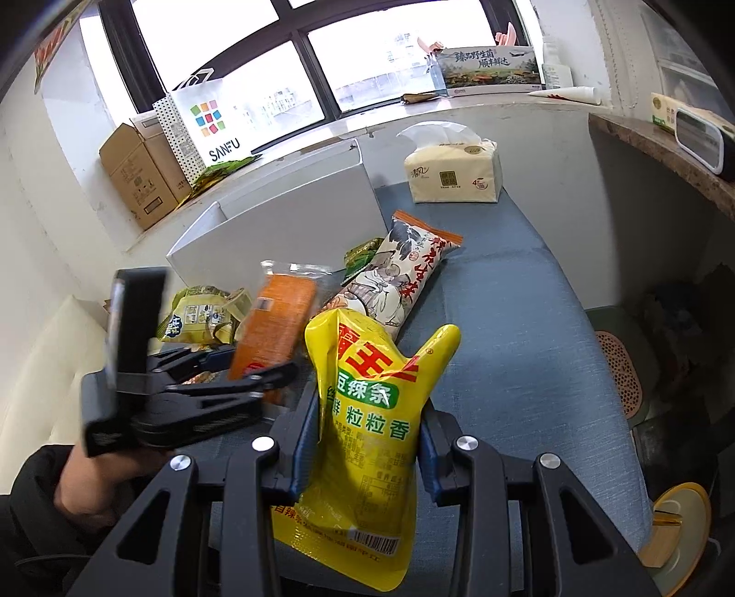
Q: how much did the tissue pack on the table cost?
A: Can't tell, the photo doesn't show what was paid for it.
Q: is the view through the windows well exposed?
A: No, it's mostly blown out to white, with only faint hints of buildings.
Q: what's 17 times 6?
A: 17 times 6 is 102.
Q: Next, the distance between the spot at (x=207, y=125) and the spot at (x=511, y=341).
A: ~1108mm
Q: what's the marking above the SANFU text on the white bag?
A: It's a grid of small, multicolored rounded squares.
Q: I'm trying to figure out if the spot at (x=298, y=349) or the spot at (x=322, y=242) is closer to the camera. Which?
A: the spot at (x=298, y=349)
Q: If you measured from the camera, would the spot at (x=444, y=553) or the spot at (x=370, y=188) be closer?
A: the spot at (x=444, y=553)
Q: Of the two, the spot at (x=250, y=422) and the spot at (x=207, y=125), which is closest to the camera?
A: the spot at (x=250, y=422)
